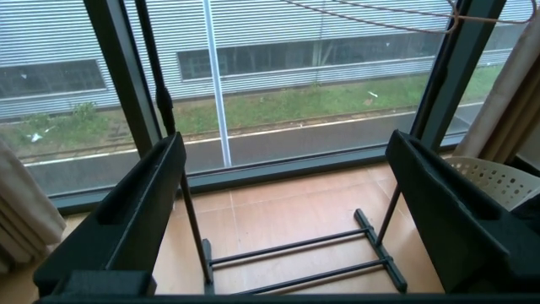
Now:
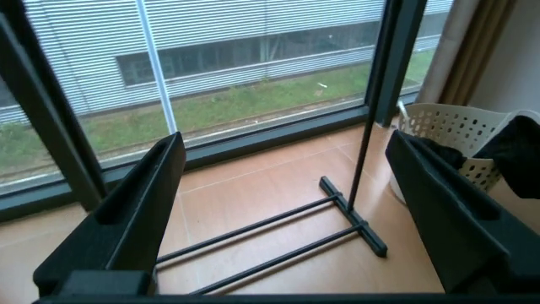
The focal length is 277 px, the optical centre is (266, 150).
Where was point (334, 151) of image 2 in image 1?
[372, 184]
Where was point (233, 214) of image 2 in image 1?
[277, 232]
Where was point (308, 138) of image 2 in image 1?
[350, 168]
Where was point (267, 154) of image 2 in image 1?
[311, 179]
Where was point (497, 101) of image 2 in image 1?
out of view
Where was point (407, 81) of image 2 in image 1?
[455, 122]
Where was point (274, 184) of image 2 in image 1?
[314, 209]
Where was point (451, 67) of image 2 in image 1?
[500, 119]
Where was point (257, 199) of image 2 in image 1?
[299, 221]
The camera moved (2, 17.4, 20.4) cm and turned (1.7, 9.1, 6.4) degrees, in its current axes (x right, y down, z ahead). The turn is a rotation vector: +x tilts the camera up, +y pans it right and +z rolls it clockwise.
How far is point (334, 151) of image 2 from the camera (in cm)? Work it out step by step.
Same point in image 1: (372, 184)
Lens distortion: small
Corrected for the turn = (372, 184) rotated by (-1.7, -9.1, -6.4) degrees = (328, 181)
Shift in y = 181 - 151 = 30 px
Pixels from centre = 181 - 150 = 31 px
Depth = (focal length * move down - pixels from centre * move ahead) / shift = (277 * 17.4 - 31 * 20.4) / 30 = (4819.8 - 632.4) / 30 = 4187.4 / 30 = 139.6 cm
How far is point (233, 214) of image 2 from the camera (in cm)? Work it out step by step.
Same point in image 1: (277, 232)
Lens distortion: small
Corrected for the turn = (277, 232) rotated by (-1.7, -9.1, -6.4) degrees = (243, 242)
Shift in y = 242 - 214 = 28 px
Pixels from centre = 242 - 150 = 92 px
Depth = (focal length * move down - pixels from centre * move ahead) / shift = (277 * 17.4 - 92 * 20.4) / 28 = (4819.8 - 1876.8) / 28 = 2943 / 28 = 105.1 cm
